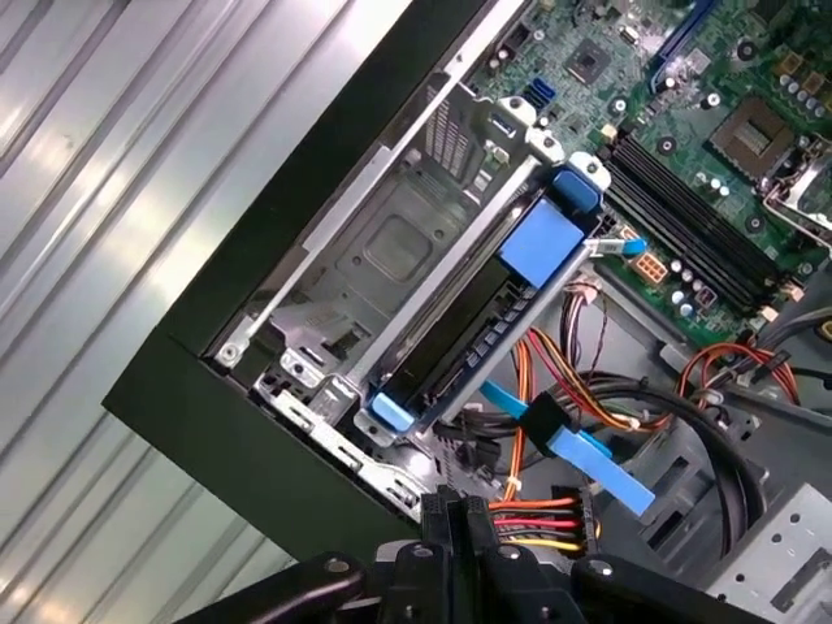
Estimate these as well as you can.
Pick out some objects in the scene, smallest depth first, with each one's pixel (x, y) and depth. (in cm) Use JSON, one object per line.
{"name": "black cable bundle", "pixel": [742, 501], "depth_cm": 23.2}
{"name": "orange wire bundle", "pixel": [525, 390], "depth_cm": 28.2}
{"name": "orange wire bundle", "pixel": [554, 360], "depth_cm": 28.4}
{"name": "orange wire bundle", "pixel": [784, 376], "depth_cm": 29.0}
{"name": "black RAM slot", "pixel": [642, 190], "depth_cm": 31.5}
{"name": "green motherboard", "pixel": [732, 98], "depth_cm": 31.6}
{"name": "black cable bundle", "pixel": [573, 302], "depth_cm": 31.9}
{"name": "black cable bundle", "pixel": [776, 333], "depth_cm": 31.9}

